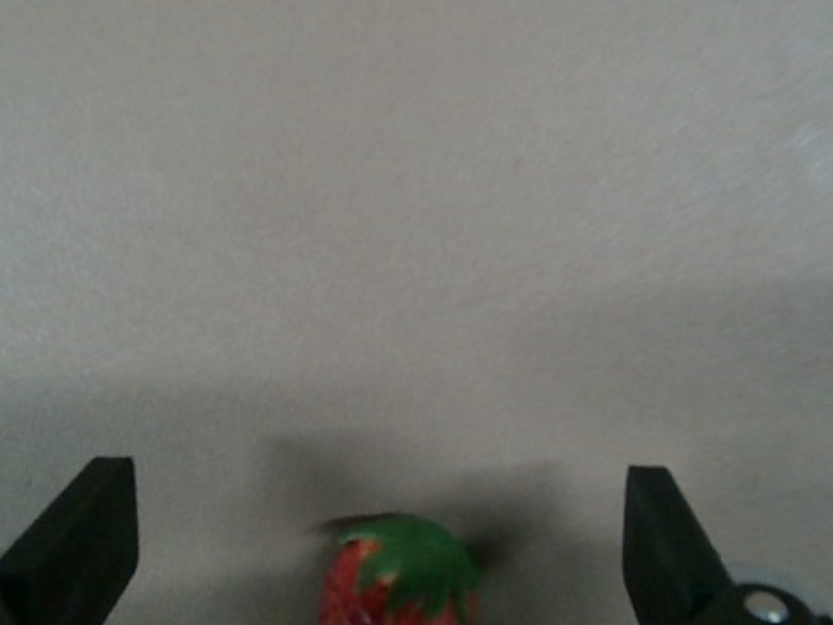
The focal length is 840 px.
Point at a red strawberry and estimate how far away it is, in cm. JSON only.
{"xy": [396, 617], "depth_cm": 15.4}
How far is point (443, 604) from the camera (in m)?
0.157
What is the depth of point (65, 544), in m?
0.122
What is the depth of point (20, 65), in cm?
19.2
